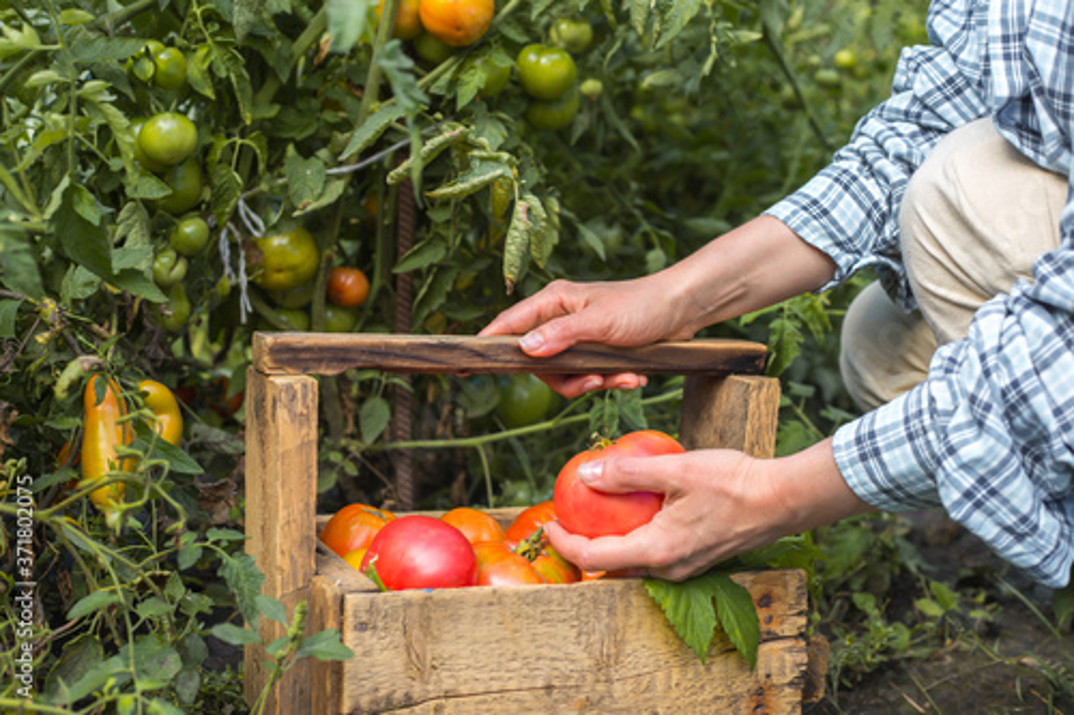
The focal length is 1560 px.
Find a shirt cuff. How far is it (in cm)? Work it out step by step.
Position in the image: (892, 456)
Edges: (892, 402), (892, 509)
Size in pixels = 509 - 402 = 107 px
Physical size ~ 7.7 cm
Distance from the camera = focal length * physical size / size in pixels = 1560 * 7.7 / 107 = 112.3 cm
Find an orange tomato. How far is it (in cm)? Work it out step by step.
Position in the image: (353, 527)
Edges: (323, 542), (389, 512)
Size in pixels = sqrt((389 - 323)**2 + (542 - 512)**2) = 72 px
Physical size ~ 6.0 cm
Distance from the camera = focal length * physical size / size in pixels = 1560 * 6.0 / 72 = 130.0 cm
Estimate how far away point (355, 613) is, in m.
1.083
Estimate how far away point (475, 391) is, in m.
1.613
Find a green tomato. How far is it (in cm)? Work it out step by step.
Position in the image: (286, 258)
Edges: (256, 282), (312, 239)
Size in pixels = sqrt((312 - 256)**2 + (282 - 239)**2) = 71 px
Physical size ~ 6.5 cm
Distance from the camera = focal length * physical size / size in pixels = 1560 * 6.5 / 71 = 142.8 cm
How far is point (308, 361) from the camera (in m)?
1.144
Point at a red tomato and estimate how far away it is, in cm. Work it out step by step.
Position in the image: (604, 505)
Edges: (565, 529), (669, 436)
Size in pixels = sqrt((669 - 565)**2 + (529 - 436)**2) = 140 px
Physical size ~ 10.6 cm
Distance from the camera = focal length * physical size / size in pixels = 1560 * 10.6 / 140 = 118.1 cm
